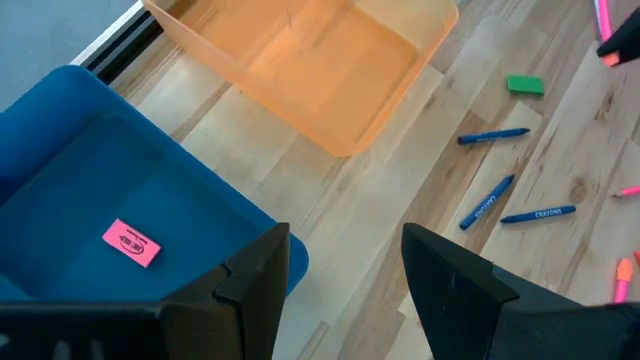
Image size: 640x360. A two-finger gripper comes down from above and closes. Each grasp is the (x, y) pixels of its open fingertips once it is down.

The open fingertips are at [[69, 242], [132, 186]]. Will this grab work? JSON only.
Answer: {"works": false, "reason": "misses"}

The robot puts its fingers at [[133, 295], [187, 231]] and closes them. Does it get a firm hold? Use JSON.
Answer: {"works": false, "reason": "slips"}

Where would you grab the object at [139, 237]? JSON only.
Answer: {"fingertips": [[119, 263], [150, 222]]}

